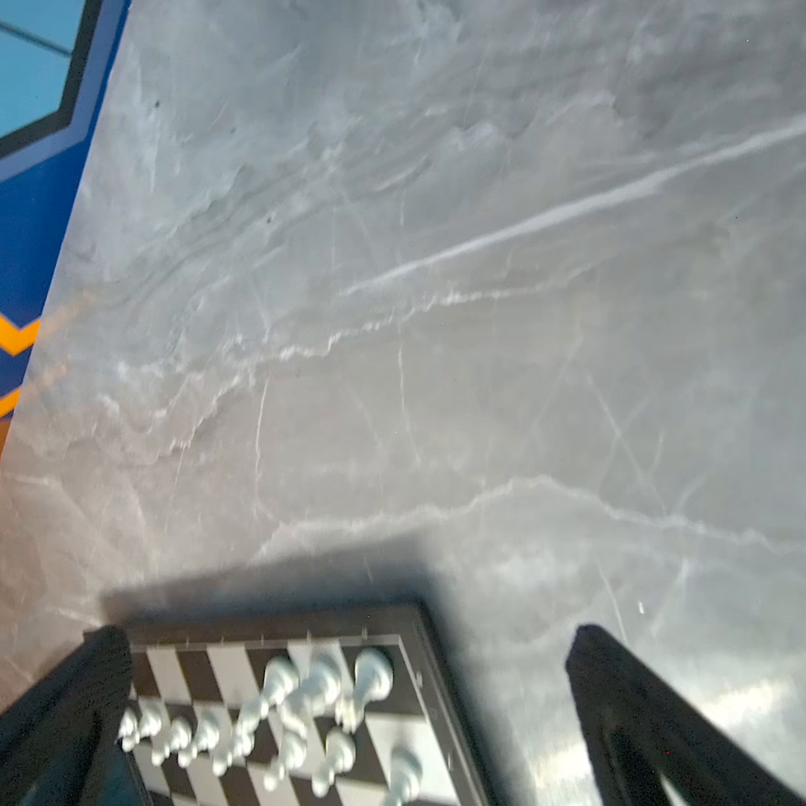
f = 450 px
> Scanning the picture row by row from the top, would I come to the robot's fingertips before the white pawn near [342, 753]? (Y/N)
Y.
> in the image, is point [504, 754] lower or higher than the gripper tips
Lower.
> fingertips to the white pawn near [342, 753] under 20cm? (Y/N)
Y.
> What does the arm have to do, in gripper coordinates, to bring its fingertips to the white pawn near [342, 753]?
Left: 0.1cm; down: 16.0cm; forward: 6.0cm.
